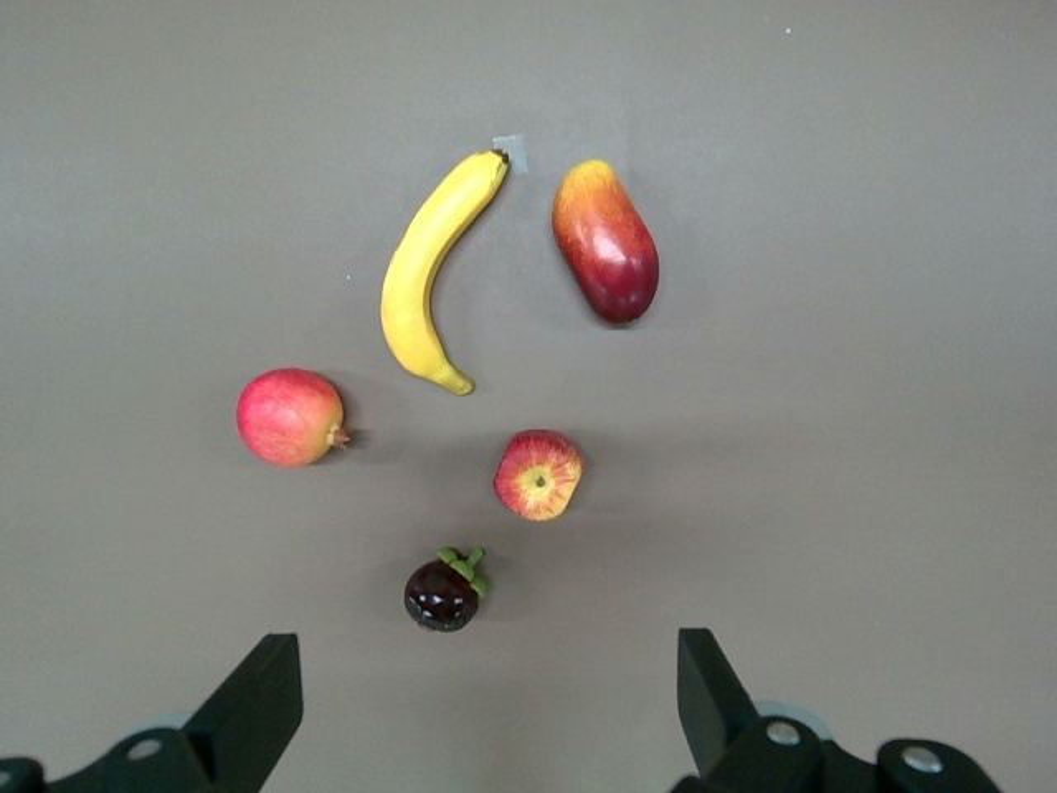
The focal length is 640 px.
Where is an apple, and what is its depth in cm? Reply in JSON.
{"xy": [540, 466], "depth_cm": 48.5}
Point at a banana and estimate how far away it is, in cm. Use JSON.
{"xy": [468, 189], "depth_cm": 47.1}
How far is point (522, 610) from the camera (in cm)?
56.6
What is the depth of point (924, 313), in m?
0.51
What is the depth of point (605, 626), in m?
0.57
